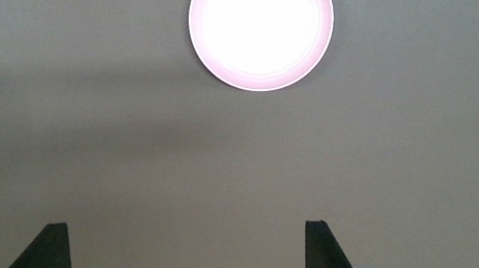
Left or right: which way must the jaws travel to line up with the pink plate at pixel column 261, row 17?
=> To grasp the pink plate at pixel column 261, row 17, the jaws have to slide right.
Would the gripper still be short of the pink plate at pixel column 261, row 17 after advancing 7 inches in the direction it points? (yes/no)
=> yes
